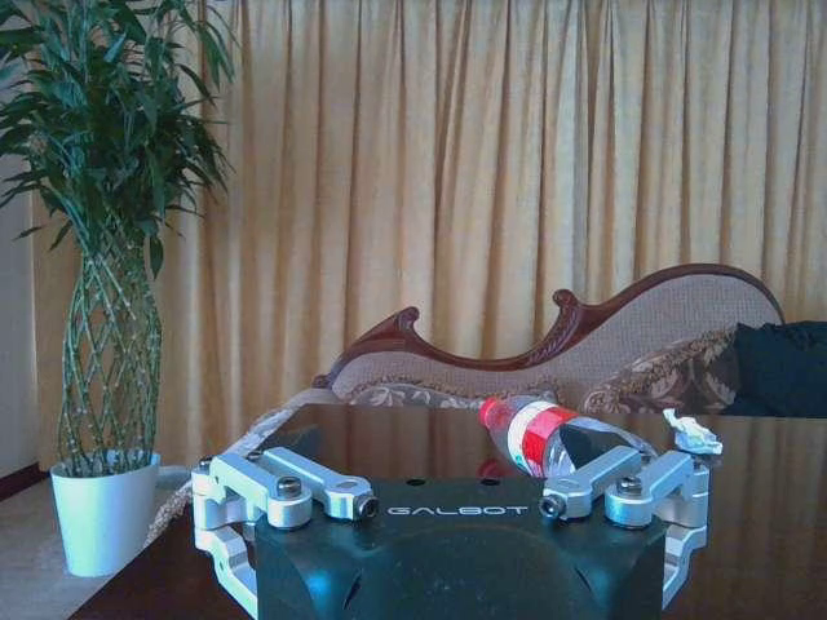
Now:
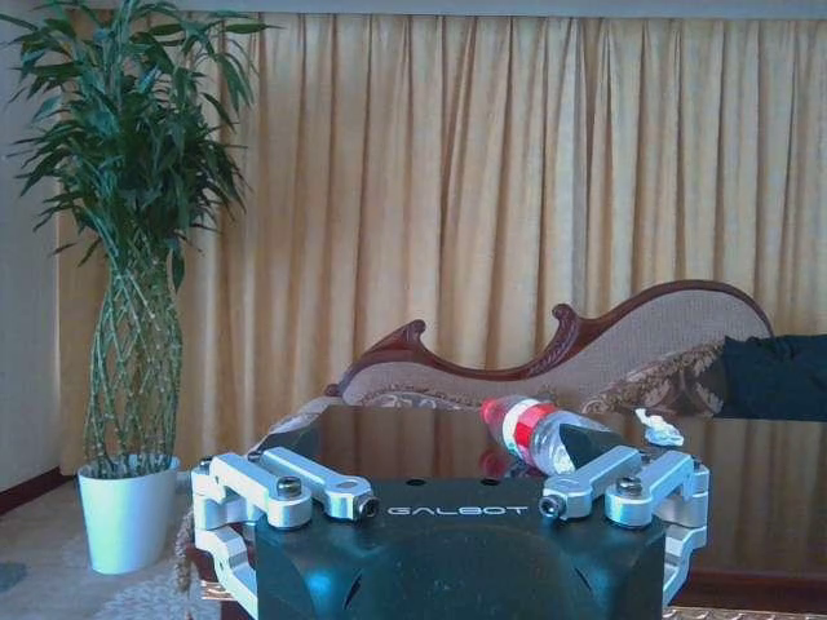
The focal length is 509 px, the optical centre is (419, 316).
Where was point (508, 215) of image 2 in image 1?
[506, 196]
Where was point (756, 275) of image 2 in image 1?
[764, 260]
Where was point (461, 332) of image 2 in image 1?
[457, 320]
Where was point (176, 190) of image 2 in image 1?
[150, 169]
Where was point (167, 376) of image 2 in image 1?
[145, 368]
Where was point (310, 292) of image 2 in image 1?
[299, 278]
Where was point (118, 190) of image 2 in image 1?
[87, 168]
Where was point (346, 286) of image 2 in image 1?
[337, 272]
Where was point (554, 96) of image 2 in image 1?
[555, 71]
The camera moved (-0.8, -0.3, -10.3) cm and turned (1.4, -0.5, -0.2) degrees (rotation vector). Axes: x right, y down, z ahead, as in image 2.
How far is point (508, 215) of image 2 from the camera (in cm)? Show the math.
Match in image 1: (506, 196)
Lens distortion: small
Corrected for the turn = (506, 196) rotated by (-1.4, 0.5, 0.2) degrees = (510, 209)
Disparity in y = 209 - 215 = -6 px, too small to triangulate
Estimated depth: about 242.5 cm
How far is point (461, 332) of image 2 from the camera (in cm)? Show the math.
Match in image 1: (457, 320)
Lens distortion: small
Corrected for the turn = (457, 320) rotated by (-1.4, 0.5, 0.2) degrees = (461, 333)
Disparity in y = 333 - 332 = 1 px, too small to triangulate
Estimated depth: about 244.3 cm
